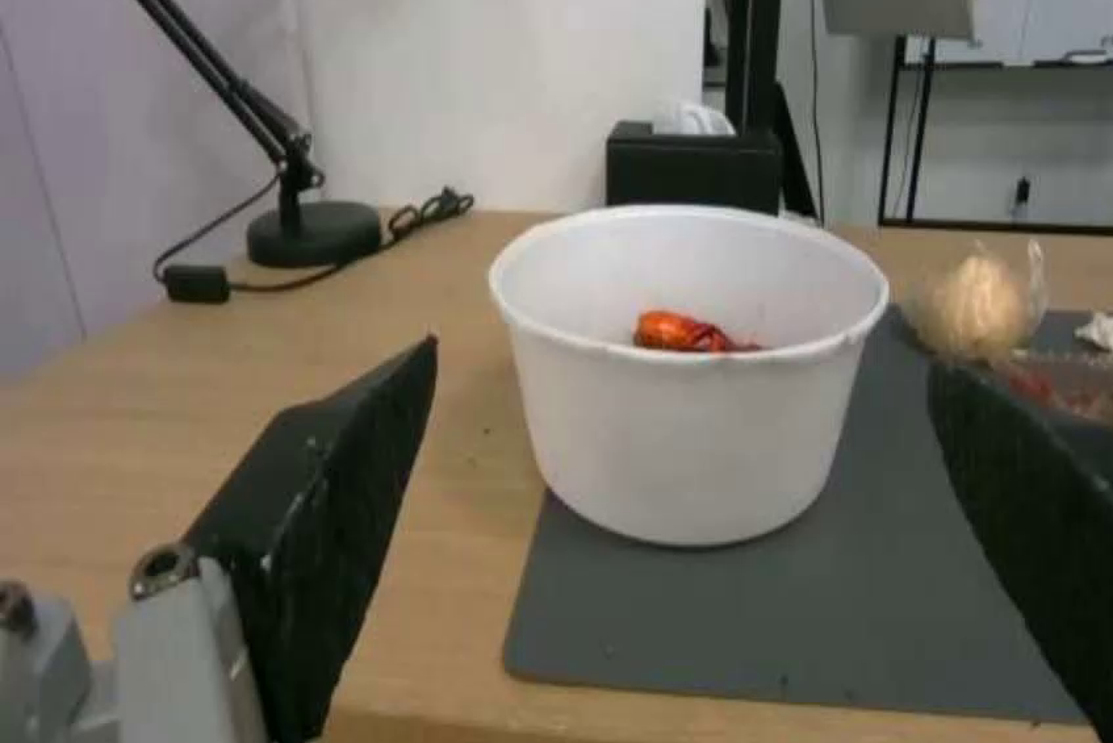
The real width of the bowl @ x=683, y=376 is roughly 17.4 cm.
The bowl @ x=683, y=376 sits 28.5 cm from the camera.
